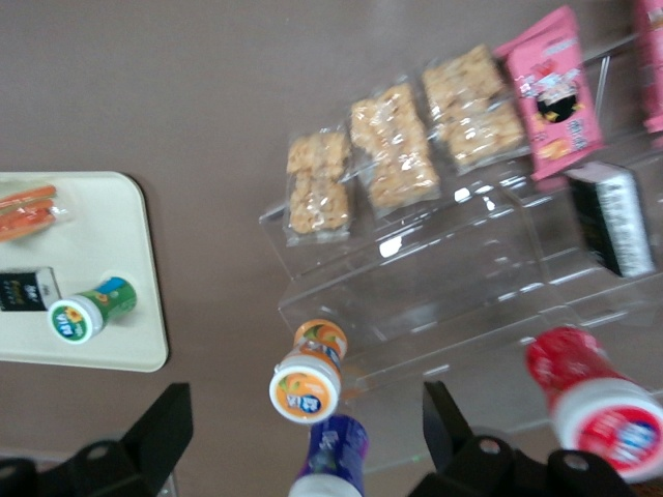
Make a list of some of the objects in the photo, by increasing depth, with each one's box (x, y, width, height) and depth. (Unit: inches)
1. red and white bottle: [526, 327, 137, 156]; 8.4 in
2. orange and white bottle: [269, 319, 78, 106]; 12.2 in
3. pink snack packet: [494, 6, 109, 174]; 12.3 in
4. wrapped cracker bar: [422, 45, 103, 129]; 13.9 in
5. wrapped cracker bar: [351, 83, 89, 133]; 14.7 in
6. wrapped cracker bar: [284, 130, 67, 115]; 15.3 in
7. clear plastic tray: [261, 38, 402, 434]; 17.3 in
8. white tray: [0, 172, 168, 200]; 19.4 in

